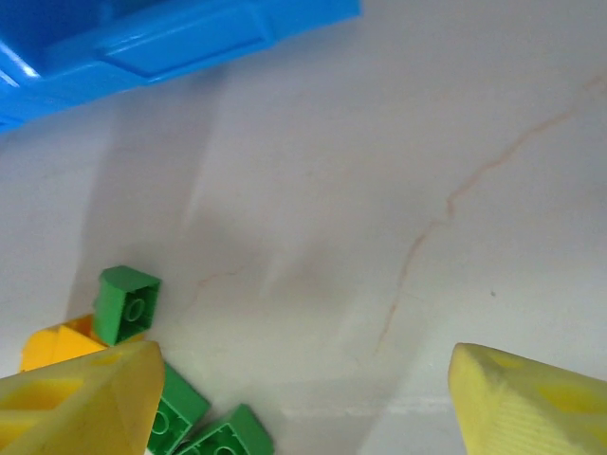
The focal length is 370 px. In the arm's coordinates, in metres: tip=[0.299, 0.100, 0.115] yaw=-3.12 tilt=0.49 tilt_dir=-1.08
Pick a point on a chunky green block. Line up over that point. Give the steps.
Chunky green block: at (125, 303)
Spot straight below the gripper: (351, 286)
Error right in the picture ≈ -0.119 m
Error up in the picture ≈ -0.011 m
Picture right, in the arm's axes = (cos(yaw), sin(yaw)) = (cos(-3.12), sin(-3.12)) = (-1.000, -0.022)
Picture up, in the arm's axes = (-sin(yaw), cos(yaw)) = (0.022, -1.000)
Move = error right × picture right + error up × picture up = -0.119 × (-1.000, -0.022) + (-0.011) × (0.022, -1.000) = (0.119, 0.014) m
Goal = tip + move = (0.299, 0.100) + (0.119, 0.014) = (0.418, 0.114) m
Length of the move = √(0.119² + 0.014²) = 0.120 m
Lined up before the move (within 0.02 m)? 0.120 ≥ 0.02, so no
